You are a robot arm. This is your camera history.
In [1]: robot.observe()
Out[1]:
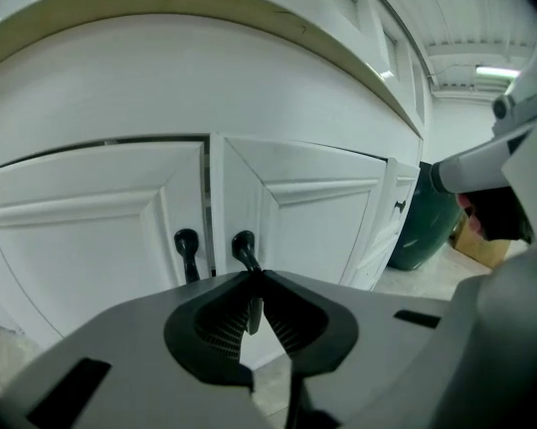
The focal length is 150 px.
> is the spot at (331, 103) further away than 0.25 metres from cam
No.
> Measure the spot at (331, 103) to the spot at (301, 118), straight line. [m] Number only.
0.048
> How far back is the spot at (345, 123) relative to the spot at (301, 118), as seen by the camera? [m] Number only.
0.022
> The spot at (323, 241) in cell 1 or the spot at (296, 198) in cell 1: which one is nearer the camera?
spot at (296, 198) in cell 1
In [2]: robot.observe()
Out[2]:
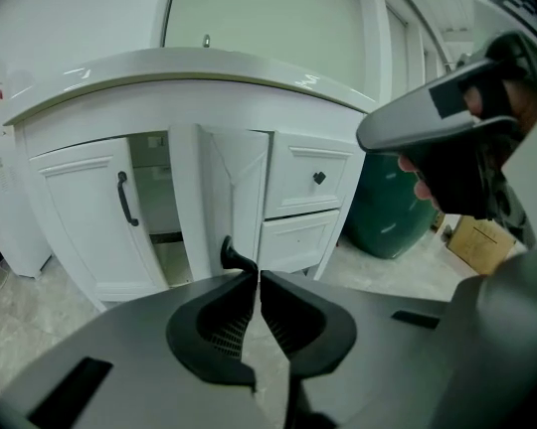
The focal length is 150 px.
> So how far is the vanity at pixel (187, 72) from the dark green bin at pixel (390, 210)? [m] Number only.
1.044
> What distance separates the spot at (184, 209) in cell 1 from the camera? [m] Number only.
0.104
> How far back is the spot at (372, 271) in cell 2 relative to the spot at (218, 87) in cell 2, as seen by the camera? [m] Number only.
0.648
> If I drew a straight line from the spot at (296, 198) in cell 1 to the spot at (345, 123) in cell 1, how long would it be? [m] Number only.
0.107
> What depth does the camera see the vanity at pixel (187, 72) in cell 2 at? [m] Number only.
0.160
